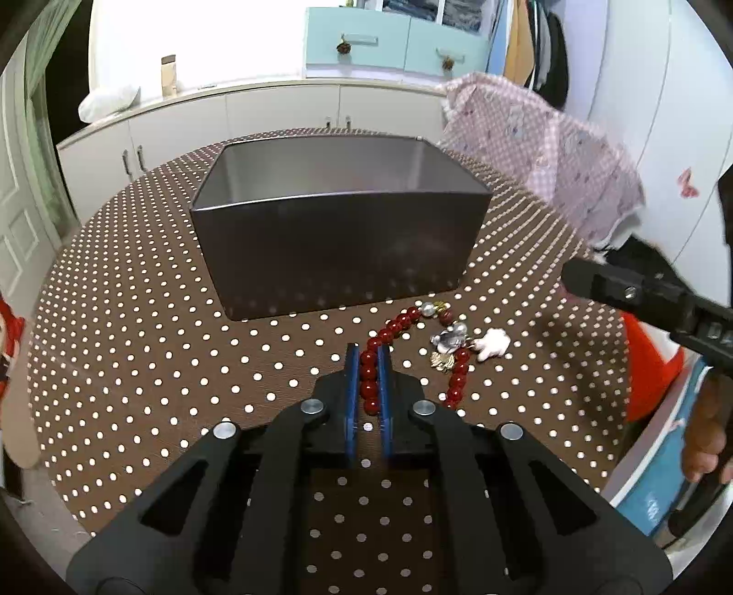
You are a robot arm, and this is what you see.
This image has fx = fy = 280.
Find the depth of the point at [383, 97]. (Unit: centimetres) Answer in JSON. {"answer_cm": 82.6}
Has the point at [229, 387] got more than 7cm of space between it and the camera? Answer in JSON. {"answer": true}
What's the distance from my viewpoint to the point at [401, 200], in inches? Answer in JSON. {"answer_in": 4.6}
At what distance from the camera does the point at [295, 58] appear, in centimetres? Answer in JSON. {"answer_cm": 94.7}
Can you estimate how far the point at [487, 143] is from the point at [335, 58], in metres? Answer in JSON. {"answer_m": 0.615}
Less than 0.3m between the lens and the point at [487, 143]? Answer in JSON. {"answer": false}
